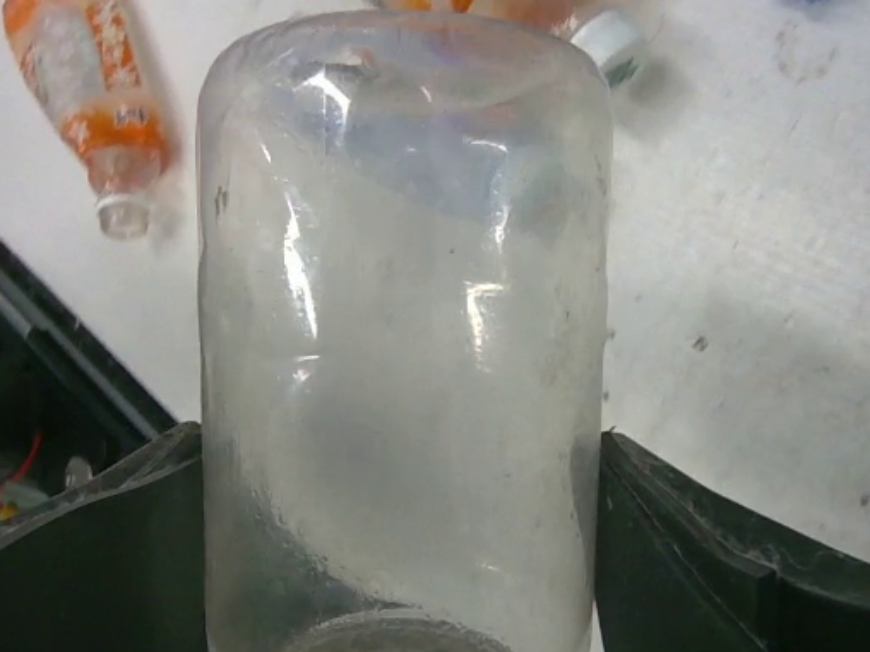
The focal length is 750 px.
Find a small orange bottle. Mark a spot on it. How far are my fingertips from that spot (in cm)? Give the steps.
Where the fingertips would meet: at (400, 439), depth ≈ 14.9 cm
Small orange bottle: at (65, 11), depth ≈ 47.3 cm
Forward = object depth − fingertip depth = 47.3 − 14.9 = 32.4 cm
Right of the fingertips ≈ -22.2 cm
Down from the fingertips ≈ -23.5 cm
Straight-line distance = √(forward² + right² + down²) = √(32.4² + (-22.2)² + (-23.5)²) = 45.8 cm
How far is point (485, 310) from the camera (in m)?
0.105
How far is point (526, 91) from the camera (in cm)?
10.4
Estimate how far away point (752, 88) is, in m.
0.278
